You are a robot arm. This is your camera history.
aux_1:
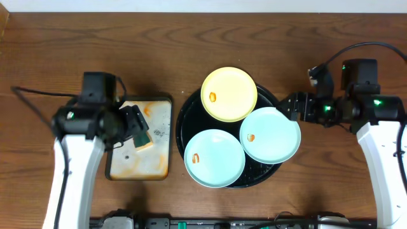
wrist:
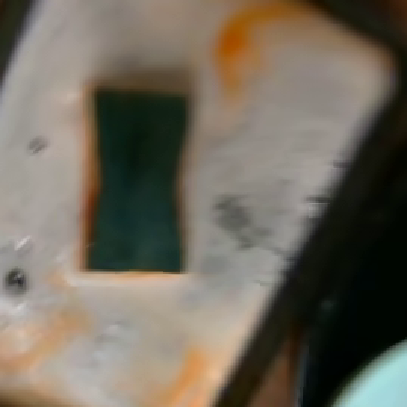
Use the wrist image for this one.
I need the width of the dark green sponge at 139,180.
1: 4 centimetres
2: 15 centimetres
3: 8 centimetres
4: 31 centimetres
1
